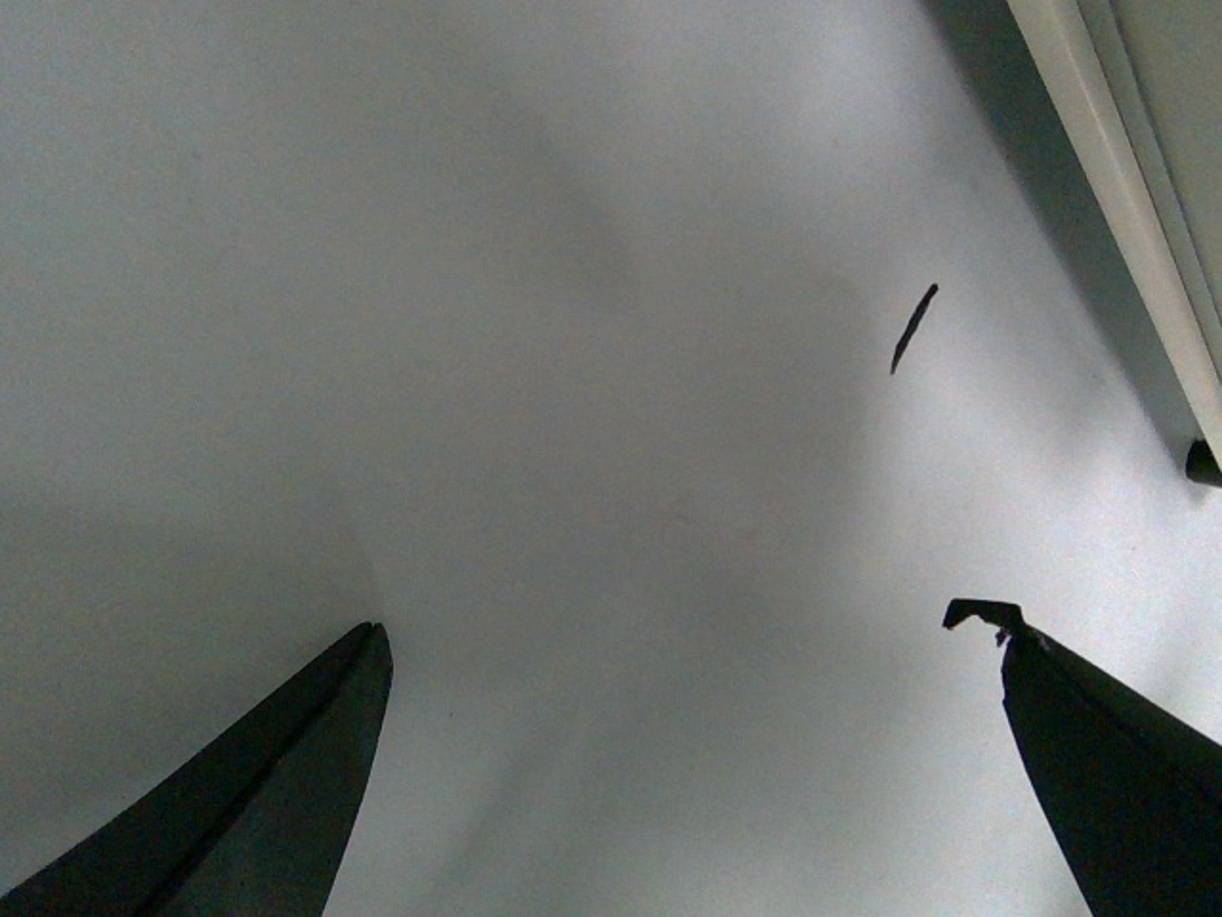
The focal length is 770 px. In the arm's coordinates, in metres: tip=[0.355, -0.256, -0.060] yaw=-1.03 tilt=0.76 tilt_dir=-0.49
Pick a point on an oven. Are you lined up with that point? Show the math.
Oven: pixel (1146, 172)
Where the gripper would land if it went straight down: (576, 587)
Offset right in the image: about 0.104 m
Offset up in the image: about 0.072 m
Image right, in the arm's axes = (cos(yaw), sin(yaw)) = (cos(-1.03), sin(-1.03)) = (0.515, -0.857)
Image up, in the arm's axes = (-sin(yaw), cos(yaw)) = (0.857, 0.515)
Move = offset right * image right + offset up * image up = 0.104 * (0.515, -0.857) + 0.072 * (0.857, 0.515) = (0.115, -0.052) m
Goal = tip + move = (0.355, -0.256) + (0.115, -0.052) = (0.470, -0.308) m
Length of the move = sqrt(0.115^2 + (-0.052)^2) = 0.126 m
Lined up (within 0.02 m)? 0.126 >= 0.02, so no
